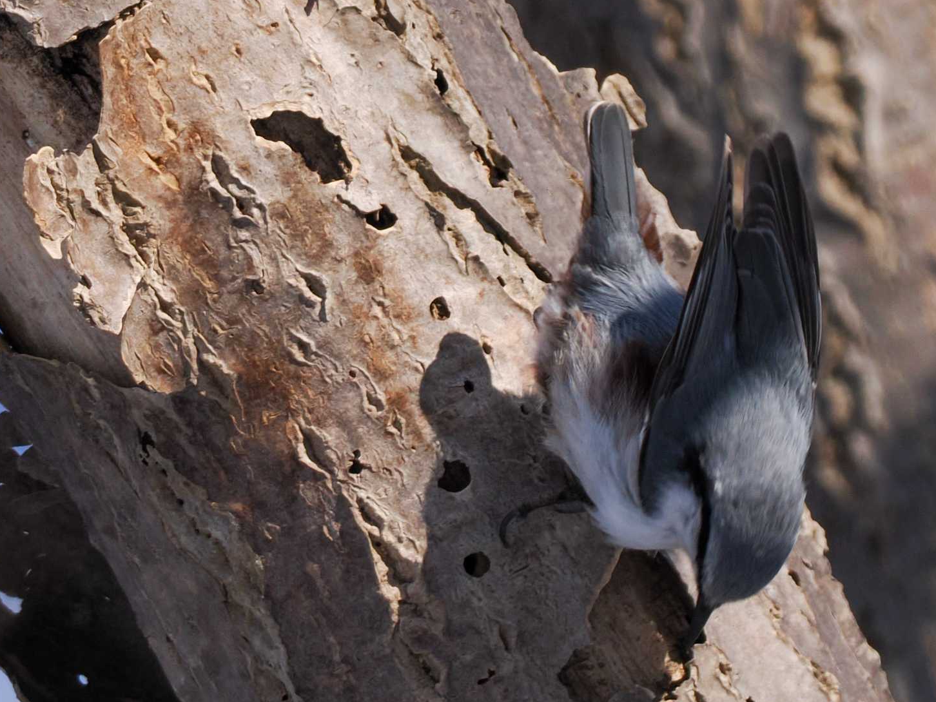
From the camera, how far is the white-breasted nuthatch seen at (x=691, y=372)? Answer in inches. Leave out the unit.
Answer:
13.8
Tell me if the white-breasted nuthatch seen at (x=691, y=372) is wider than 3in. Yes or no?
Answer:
no
